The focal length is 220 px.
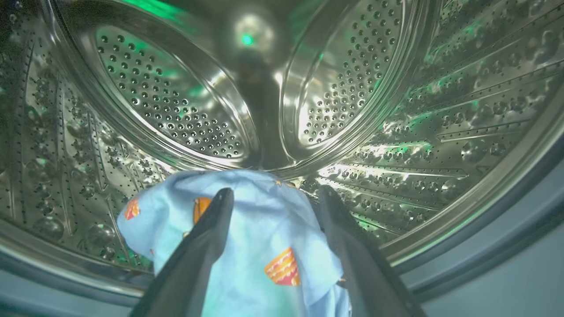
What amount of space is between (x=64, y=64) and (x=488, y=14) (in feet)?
1.69

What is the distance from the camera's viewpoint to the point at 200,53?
30.6cm

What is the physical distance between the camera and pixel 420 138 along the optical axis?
0.996 feet

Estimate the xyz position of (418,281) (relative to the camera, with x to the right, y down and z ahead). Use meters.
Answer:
(0.103, 0.097, 0.158)

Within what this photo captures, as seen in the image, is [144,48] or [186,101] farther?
[186,101]

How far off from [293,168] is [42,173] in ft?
1.17

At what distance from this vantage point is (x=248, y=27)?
0.29m

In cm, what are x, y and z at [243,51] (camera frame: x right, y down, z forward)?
(-5.1, -14.1, 30.5)

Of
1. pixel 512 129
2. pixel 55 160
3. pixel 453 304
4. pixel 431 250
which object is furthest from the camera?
pixel 55 160

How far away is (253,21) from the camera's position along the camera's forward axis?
0.926ft

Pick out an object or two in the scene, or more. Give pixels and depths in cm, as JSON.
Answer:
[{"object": "steel drum", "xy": [176, 109], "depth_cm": 37.3}]

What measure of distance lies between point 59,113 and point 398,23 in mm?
477

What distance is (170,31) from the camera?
0.939ft

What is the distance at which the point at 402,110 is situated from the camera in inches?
13.52

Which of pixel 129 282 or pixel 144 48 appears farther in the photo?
pixel 144 48

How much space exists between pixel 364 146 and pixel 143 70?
1.250 ft

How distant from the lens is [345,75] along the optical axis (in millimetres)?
355

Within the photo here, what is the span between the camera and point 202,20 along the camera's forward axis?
0.908ft
